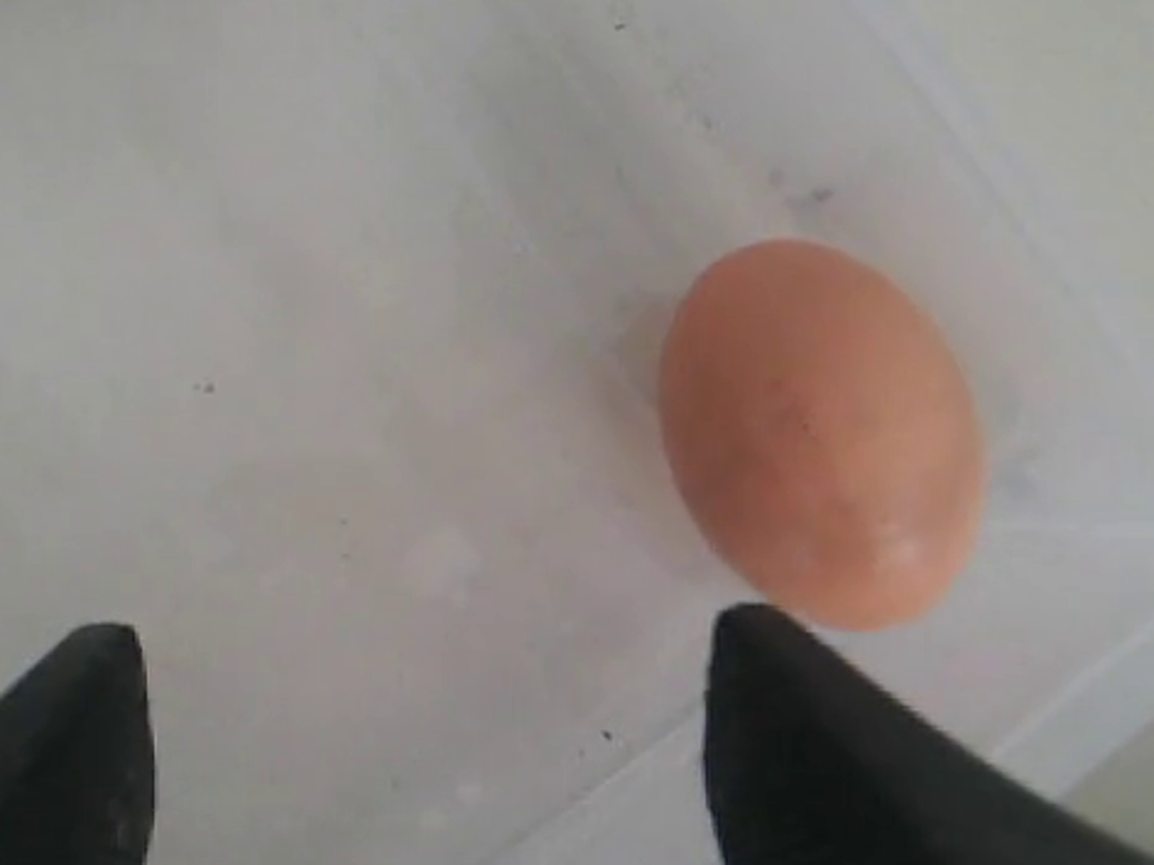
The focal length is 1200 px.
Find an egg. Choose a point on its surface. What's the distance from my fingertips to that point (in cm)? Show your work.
Where the fingertips would meet: pixel (425, 710), depth ≈ 12.0 cm
Egg: pixel (824, 430), depth ≈ 16.5 cm
Ahead = object depth − fingertip depth = 16.5 − 12.0 = 4.5 cm
Right of the fingertips ≈ 5.5 cm
Down from the fingertips ≈ -2.6 cm
Distance = √(ahead² + right² + down²) = √(4.5² + 5.5² + (-2.6)²) = 7.6 cm
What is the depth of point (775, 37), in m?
0.224
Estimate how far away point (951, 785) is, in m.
0.083
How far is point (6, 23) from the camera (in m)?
0.214
